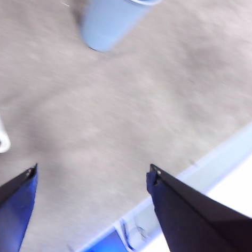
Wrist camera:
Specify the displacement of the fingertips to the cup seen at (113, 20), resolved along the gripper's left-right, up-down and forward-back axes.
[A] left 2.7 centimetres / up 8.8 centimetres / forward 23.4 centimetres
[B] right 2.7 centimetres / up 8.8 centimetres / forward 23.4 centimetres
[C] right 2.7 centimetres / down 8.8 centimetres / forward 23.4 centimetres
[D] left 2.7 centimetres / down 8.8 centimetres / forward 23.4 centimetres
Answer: B
